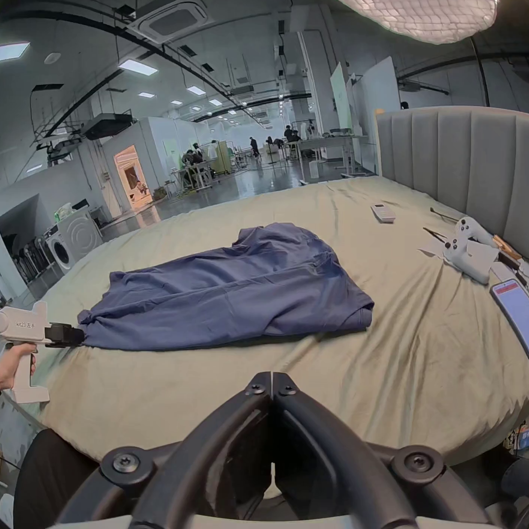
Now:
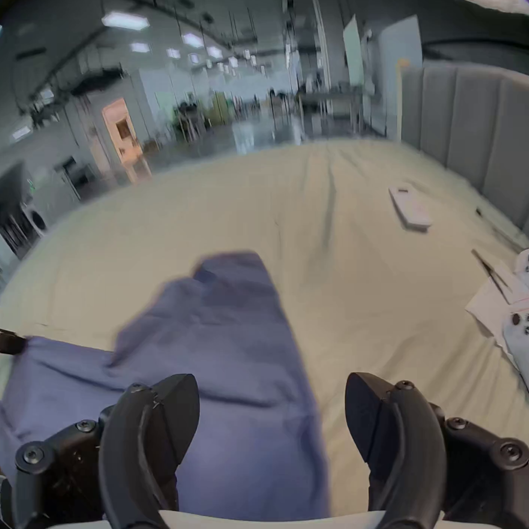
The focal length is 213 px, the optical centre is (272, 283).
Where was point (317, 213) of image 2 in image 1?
[330, 221]
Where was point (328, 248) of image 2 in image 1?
[339, 232]
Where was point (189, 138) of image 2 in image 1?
[197, 184]
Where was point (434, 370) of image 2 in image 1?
[400, 265]
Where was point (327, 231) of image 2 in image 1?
[337, 227]
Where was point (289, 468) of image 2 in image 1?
[345, 292]
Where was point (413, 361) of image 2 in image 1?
[388, 263]
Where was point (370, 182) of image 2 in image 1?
[359, 204]
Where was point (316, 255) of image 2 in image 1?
[334, 236]
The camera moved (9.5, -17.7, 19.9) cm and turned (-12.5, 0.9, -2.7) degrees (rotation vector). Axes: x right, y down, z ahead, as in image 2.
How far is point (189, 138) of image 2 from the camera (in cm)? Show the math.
In image 1: (197, 184)
Lens distortion: too large to triangulate
Depth ≈ 426.5 cm
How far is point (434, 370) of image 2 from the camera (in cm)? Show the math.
In image 1: (400, 265)
Lens distortion: too large to triangulate
Depth ≈ 14.3 cm
